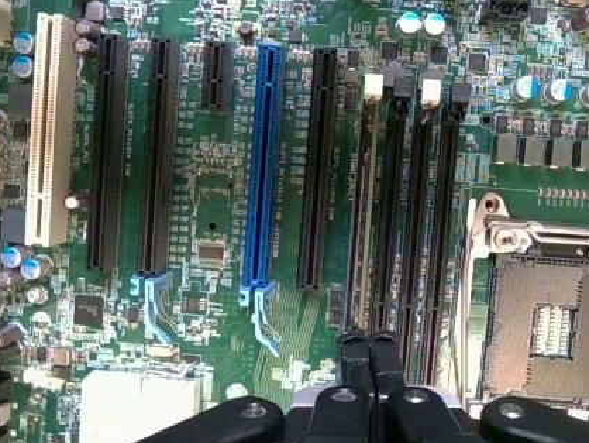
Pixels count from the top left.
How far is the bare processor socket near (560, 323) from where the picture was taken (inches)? 8.3 inches
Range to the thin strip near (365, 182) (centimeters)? 21.0 centimeters
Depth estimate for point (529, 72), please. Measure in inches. 8.0 inches
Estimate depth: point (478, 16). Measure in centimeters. 20.4 centimeters
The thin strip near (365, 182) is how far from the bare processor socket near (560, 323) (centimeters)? 9.3 centimeters
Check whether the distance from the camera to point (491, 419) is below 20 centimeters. yes
